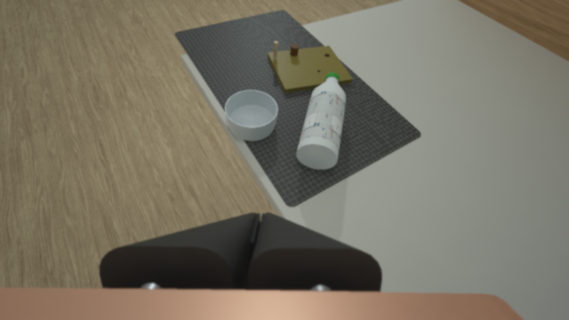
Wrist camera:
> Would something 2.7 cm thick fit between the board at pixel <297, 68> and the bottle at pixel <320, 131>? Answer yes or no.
no
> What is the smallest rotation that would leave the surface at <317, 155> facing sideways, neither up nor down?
0°
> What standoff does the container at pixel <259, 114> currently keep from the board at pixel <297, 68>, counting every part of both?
6.6 cm
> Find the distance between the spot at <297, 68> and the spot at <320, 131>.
24.3 cm
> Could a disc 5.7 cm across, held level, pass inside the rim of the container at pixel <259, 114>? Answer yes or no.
yes
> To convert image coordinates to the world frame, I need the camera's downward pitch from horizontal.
56°
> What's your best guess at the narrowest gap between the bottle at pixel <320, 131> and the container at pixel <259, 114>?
5.2 cm
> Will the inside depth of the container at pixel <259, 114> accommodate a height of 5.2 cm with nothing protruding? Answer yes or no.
no
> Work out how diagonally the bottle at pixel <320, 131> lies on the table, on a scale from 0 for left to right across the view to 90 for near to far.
77°
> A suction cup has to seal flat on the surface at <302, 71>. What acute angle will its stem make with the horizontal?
90°
